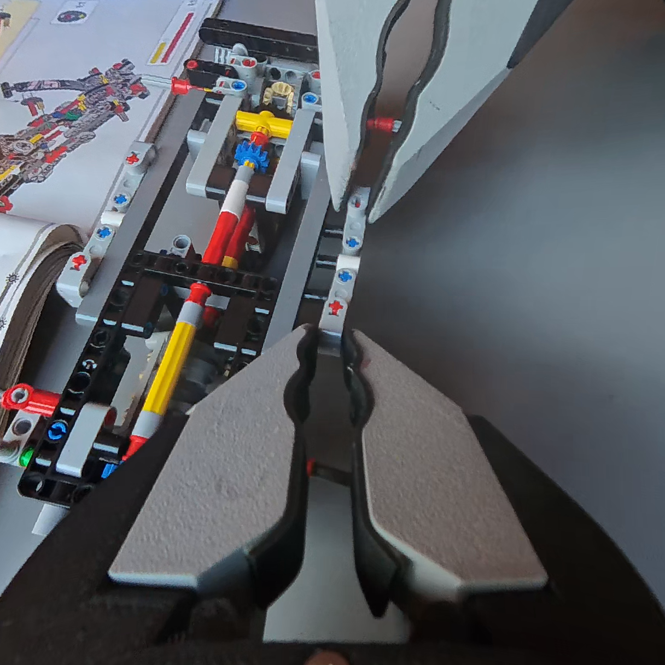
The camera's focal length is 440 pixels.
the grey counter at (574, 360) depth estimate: 18.2 cm
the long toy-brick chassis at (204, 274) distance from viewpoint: 15.9 cm
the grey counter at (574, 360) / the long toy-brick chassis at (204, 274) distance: 15.1 cm
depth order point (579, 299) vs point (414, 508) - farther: point (579, 299)
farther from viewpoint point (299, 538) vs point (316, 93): point (316, 93)
